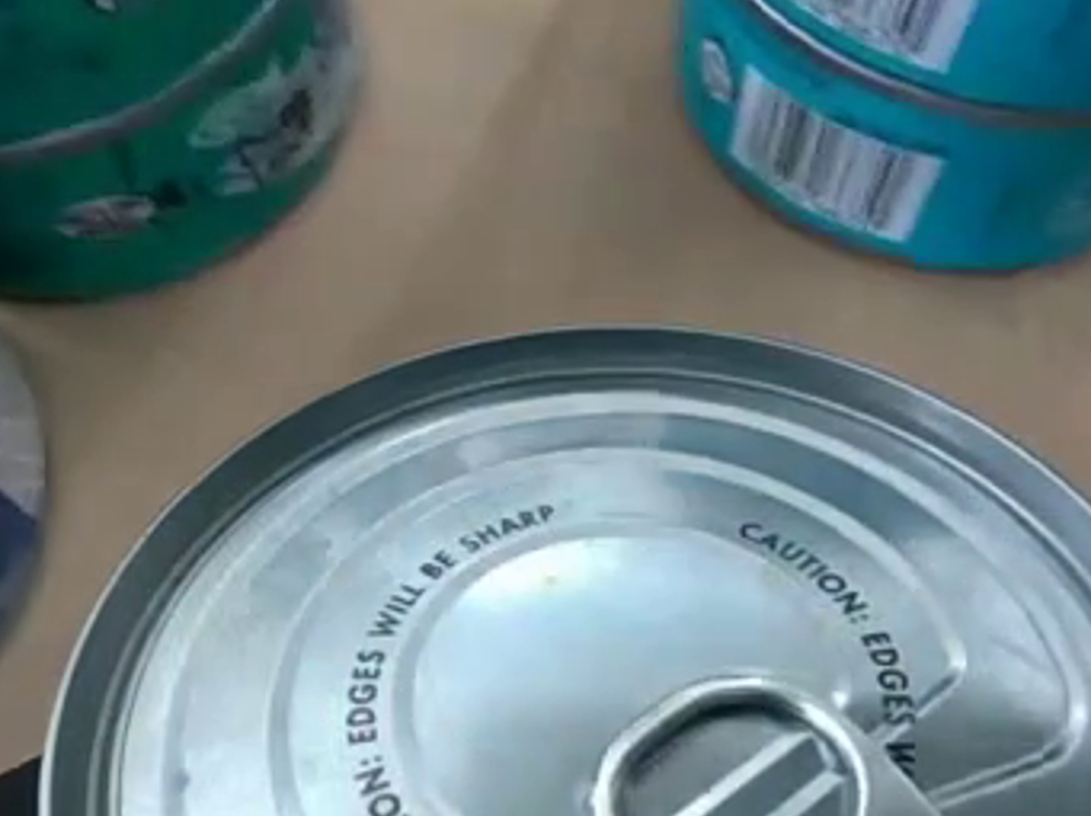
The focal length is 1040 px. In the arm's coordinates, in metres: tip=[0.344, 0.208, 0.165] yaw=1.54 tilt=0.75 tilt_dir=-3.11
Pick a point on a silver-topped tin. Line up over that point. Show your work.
Silver-topped tin: pixel (571, 811)
Where the gripper would land: (610, 741)
Gap right in the image ~ -0.004 m
Gap up in the image ~ -0.012 m
Image right, in the arm's axes = (cos(yaw), sin(yaw)) = (cos(1.54), sin(1.54)) = (0.031, 1.000)
Image up, in the arm's axes = (-sin(yaw), cos(yaw)) = (-1.000, 0.031)
Move = gap right * image right + gap up * image up = -0.004 * (0.031, 1.000) + (-0.012) * (-1.000, 0.031) = (0.012, -0.004) m
Target = tip + move = (0.344, 0.208) + (0.012, -0.004) = (0.356, 0.204) m
Distance to move = sqrt(0.012**2 + (-0.004)**2) = 0.013 m
Lined up already (within 0.02 m)? 0.013 < 0.02, so yes
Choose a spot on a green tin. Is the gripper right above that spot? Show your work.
Green tin: pixel (91, 136)
Where the gripper would land: (610, 741)
Gap right in the image ~ -0.064 m
Gap up in the image ~ 0.079 m
Image right, in the arm's axes = (cos(yaw), sin(yaw)) = (cos(1.54), sin(1.54)) = (0.031, 1.000)
Image up, in the arm's axes = (-sin(yaw), cos(yaw)) = (-1.000, 0.031)
Move = gap right * image right + gap up * image up = -0.064 * (0.031, 1.000) + 0.079 * (-1.000, 0.031) = (-0.081, -0.062) m
Target = tip + move = (0.344, 0.208) + (-0.081, -0.062) = (0.263, 0.146) m
Distance to move = sqrt((-0.081)**2 + (-0.062)**2) = 0.102 m
Lined up (within 0.02 m)? 0.102 >= 0.02, so no
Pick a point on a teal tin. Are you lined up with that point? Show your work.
Teal tin: pixel (955, 116)
Where the gripper would land: (610, 741)
Gap right in the image ~ 0.046 m
Gap up in the image ~ 0.075 m
Image right, in the arm's axes = (cos(yaw), sin(yaw)) = (cos(1.54), sin(1.54)) = (0.031, 1.000)
Image up, in the arm's axes = (-sin(yaw), cos(yaw)) = (-1.000, 0.031)
Move = gap right * image right + gap up * image up = 0.046 * (0.031, 1.000) + 0.075 * (-1.000, 0.031) = (-0.074, 0.048) m
Target = tip + move = (0.344, 0.208) + (-0.074, 0.048) = (0.270, 0.256) m
Distance to move = sqrt((-0.074)**2 + 0.048**2) = 0.088 m
Lined up (within 0.02 m)? 0.088 >= 0.02, so no
